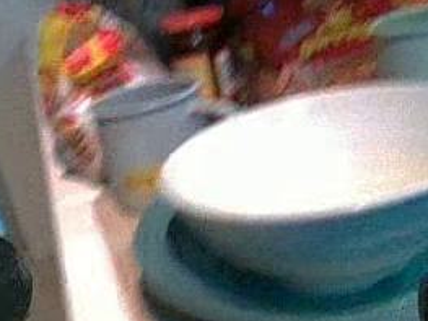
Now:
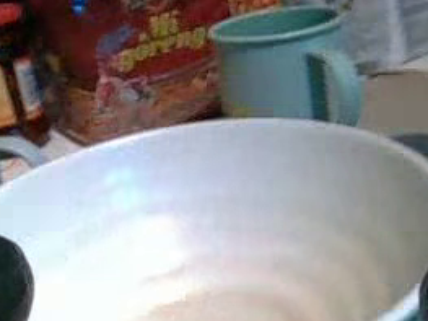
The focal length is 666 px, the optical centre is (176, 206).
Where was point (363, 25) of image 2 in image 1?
out of view
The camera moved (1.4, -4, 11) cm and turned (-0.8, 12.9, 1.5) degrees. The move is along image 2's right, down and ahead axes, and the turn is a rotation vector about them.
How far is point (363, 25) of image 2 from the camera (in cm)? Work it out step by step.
Match in image 1: out of view, so can't triangulate
Estimated depth: about 50.1 cm
